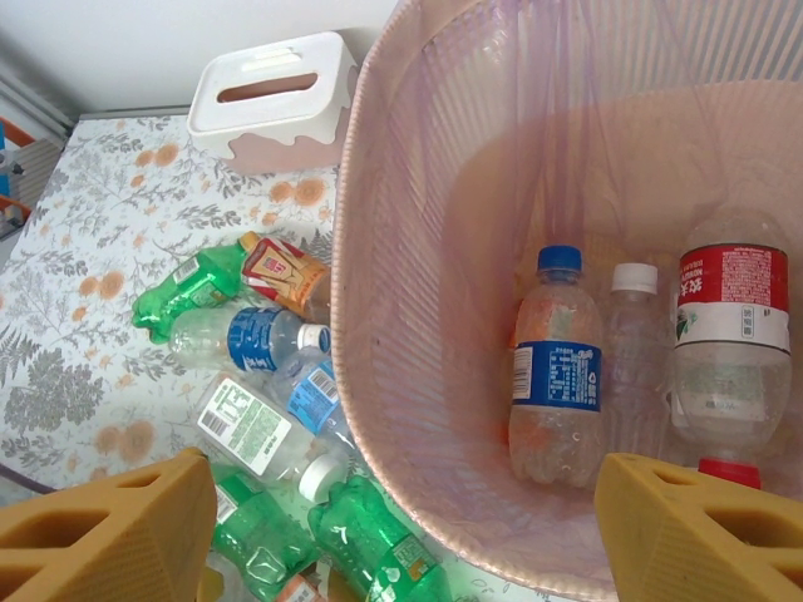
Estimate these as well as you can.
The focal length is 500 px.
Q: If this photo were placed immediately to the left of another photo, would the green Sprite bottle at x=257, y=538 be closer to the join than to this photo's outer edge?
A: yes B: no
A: B
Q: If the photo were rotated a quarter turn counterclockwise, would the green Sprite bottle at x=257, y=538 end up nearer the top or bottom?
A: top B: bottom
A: B
